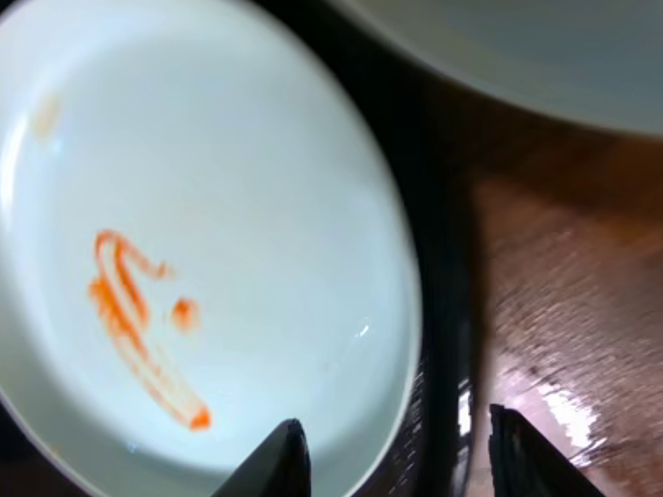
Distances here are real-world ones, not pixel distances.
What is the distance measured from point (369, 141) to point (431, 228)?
31mm

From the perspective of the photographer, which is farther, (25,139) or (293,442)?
(25,139)

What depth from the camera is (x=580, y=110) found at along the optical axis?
13.1 centimetres

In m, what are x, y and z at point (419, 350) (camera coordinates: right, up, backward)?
(0.027, -0.031, -0.159)

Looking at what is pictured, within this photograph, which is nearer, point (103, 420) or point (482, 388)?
point (482, 388)

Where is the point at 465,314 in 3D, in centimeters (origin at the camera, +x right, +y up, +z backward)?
(4.0, -2.0, -15.4)

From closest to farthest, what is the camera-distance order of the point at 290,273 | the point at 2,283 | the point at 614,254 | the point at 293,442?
the point at 293,442 < the point at 614,254 < the point at 290,273 < the point at 2,283

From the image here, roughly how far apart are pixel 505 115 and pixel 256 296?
0.319ft

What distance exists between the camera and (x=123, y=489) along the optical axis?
0.210 metres

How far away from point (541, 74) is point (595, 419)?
98 mm

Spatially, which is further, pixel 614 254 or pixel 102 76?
pixel 102 76

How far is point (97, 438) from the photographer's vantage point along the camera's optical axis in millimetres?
219

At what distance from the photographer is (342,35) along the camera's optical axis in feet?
0.502

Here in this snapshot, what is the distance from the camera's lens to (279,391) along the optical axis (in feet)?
0.602

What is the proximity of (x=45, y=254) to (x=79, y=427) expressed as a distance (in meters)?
0.070

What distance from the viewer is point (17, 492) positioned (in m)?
0.261

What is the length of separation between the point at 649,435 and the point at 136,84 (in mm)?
190

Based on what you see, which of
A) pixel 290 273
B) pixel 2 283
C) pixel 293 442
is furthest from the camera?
pixel 2 283

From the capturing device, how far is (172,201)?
186 mm

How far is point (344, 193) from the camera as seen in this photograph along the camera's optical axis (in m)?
0.158

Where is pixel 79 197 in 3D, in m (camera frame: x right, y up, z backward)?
(-0.091, 0.019, -0.204)

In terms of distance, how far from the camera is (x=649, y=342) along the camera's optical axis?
135mm

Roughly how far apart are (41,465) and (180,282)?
0.418ft
